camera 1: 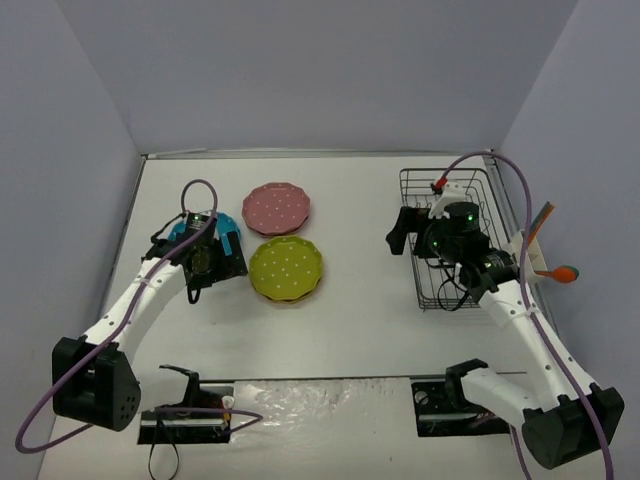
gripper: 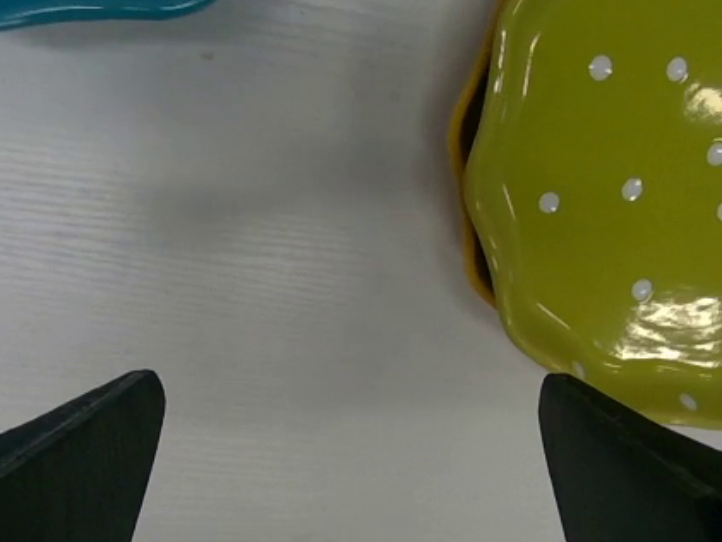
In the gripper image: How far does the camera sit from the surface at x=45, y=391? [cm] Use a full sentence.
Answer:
The estimated depth of the surface at x=45, y=391 from the camera is 23 cm.
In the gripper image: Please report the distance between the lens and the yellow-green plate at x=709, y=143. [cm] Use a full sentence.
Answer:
The range from the camera to the yellow-green plate at x=709, y=143 is 22 cm.
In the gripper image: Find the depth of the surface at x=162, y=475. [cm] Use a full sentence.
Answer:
Judging by eye, the surface at x=162, y=475 is 26 cm from the camera.
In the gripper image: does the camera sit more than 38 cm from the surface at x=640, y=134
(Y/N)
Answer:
N
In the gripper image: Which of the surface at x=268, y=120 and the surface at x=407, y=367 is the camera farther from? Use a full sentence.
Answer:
Of the surface at x=268, y=120 and the surface at x=407, y=367, the more remote from the camera is the surface at x=407, y=367.
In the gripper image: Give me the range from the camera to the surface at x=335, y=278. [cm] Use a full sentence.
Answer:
Judging by eye, the surface at x=335, y=278 is 24 cm from the camera.
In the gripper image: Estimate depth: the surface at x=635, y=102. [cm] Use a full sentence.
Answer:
Relative to the camera, the surface at x=635, y=102 sits at a depth of 21 cm.
